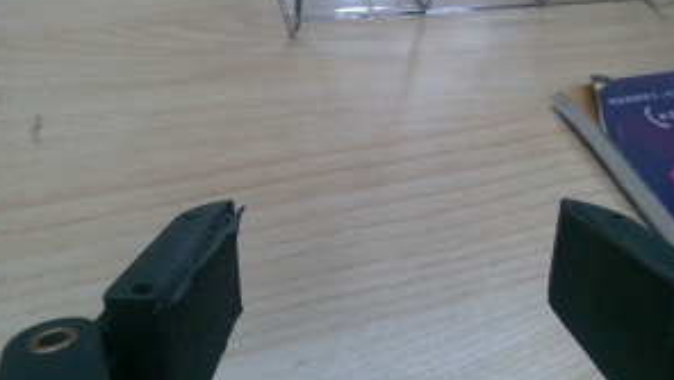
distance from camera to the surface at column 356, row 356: 159 mm
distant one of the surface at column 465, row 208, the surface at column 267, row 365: the surface at column 465, row 208
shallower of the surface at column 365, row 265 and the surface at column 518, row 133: the surface at column 365, row 265
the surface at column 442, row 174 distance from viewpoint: 210 mm
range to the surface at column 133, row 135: 207 mm
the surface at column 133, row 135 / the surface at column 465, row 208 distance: 140 mm
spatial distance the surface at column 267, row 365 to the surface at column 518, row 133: 154 mm
